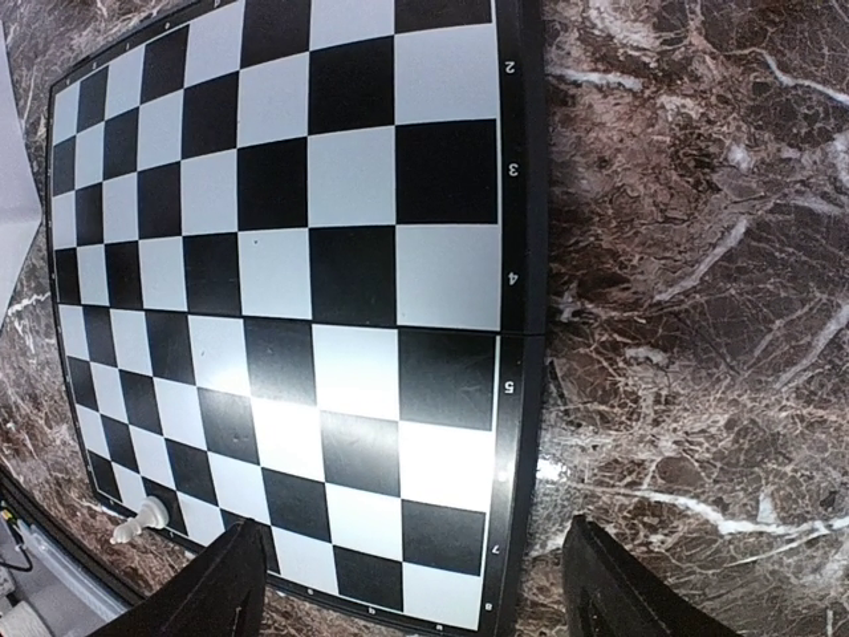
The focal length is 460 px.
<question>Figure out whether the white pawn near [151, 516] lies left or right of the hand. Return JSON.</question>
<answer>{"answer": "left"}</answer>
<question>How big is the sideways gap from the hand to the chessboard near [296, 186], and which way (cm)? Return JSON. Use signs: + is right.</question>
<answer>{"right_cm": -4.0}</answer>
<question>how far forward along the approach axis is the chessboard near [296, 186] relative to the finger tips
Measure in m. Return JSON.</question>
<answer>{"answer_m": 0.090}</answer>
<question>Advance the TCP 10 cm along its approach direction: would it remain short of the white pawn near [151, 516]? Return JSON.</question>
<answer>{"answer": false}</answer>
